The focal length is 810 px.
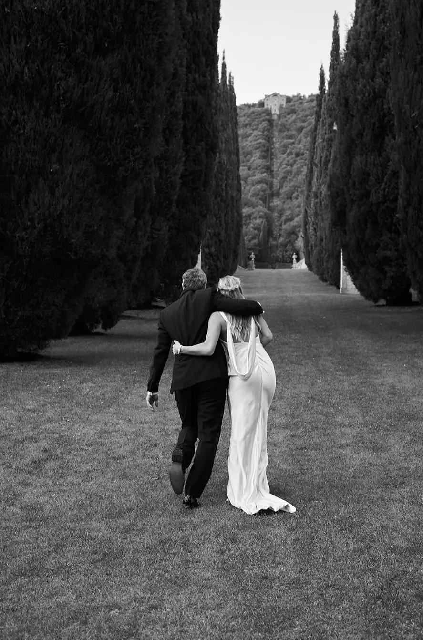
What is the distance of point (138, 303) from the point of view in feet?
64.9

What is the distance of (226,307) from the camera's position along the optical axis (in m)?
5.41

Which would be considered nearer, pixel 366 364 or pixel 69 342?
pixel 366 364

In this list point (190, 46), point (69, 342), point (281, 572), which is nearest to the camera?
point (281, 572)

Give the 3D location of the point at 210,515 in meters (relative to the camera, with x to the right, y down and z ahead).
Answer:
(-0.01, 1.29, 5.38)

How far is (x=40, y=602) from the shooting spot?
4034mm

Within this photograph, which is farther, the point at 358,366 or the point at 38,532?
the point at 358,366

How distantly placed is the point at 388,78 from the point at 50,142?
12177 millimetres

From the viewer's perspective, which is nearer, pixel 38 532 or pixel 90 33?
pixel 38 532

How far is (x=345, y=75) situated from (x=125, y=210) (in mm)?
11966

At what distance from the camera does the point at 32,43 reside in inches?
431

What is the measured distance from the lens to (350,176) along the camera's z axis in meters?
21.8

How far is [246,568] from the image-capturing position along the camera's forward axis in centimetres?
446

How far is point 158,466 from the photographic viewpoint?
6.71 metres

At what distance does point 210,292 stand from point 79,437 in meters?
2.83

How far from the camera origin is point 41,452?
7153mm

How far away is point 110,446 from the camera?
7.37m

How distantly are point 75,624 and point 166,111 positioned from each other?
13.9 m

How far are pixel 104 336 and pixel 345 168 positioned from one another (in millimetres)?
8784

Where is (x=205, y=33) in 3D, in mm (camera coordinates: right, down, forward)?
(-153, -7037, 19661)

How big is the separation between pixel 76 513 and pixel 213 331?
1.53 m

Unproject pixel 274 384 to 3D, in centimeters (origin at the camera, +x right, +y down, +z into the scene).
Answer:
(44, 45, 564)

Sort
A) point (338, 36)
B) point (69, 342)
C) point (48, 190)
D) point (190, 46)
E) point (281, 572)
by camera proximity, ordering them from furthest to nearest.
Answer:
1. point (338, 36)
2. point (190, 46)
3. point (69, 342)
4. point (48, 190)
5. point (281, 572)
